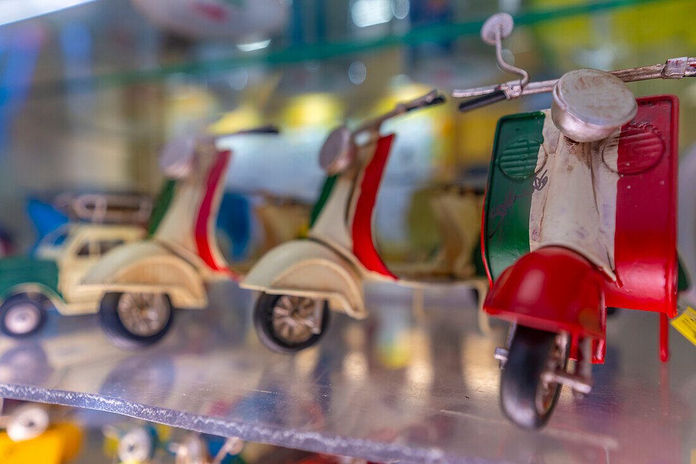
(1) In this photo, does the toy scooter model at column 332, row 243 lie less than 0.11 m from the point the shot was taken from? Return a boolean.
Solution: False
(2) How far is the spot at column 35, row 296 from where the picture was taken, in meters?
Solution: Roughly 0.199 m
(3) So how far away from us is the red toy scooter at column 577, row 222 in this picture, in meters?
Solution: Roughly 0.104 m
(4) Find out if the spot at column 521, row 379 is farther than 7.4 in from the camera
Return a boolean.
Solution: False
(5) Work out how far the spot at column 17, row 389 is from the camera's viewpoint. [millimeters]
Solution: Roughly 127 mm
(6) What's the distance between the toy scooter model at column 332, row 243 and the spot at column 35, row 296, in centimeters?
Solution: Roughly 12.9 cm
